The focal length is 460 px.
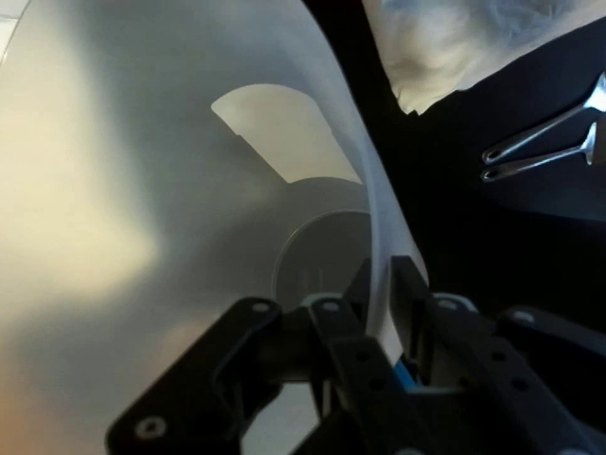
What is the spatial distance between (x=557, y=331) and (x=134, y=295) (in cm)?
21.9

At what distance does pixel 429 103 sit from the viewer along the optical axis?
474mm

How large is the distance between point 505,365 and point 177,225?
0.211m

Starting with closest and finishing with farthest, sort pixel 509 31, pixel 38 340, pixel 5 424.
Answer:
pixel 5 424
pixel 38 340
pixel 509 31

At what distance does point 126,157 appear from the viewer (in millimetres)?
247

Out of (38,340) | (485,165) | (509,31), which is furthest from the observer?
(485,165)

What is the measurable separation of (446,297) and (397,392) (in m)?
0.053

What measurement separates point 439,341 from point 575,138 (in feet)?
1.895

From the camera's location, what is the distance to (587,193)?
24.52 inches

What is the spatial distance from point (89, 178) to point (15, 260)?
55mm

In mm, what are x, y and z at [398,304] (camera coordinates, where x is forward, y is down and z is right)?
(150, 25, 31)

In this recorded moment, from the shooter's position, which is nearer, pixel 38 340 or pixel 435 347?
pixel 435 347

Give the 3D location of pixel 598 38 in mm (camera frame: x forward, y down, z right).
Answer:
(541, -219, 341)

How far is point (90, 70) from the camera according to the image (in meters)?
0.213

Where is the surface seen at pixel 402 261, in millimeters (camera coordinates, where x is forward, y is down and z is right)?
(159, 12, 34)

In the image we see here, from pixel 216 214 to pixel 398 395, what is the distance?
0.204 m

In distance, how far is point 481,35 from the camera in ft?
1.483

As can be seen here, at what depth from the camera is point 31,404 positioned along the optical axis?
0.728ft

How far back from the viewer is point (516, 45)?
0.474m

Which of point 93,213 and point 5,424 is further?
point 93,213

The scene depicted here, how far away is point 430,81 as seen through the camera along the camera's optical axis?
0.455m

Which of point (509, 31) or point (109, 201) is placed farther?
point (509, 31)

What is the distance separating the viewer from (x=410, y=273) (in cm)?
15.1
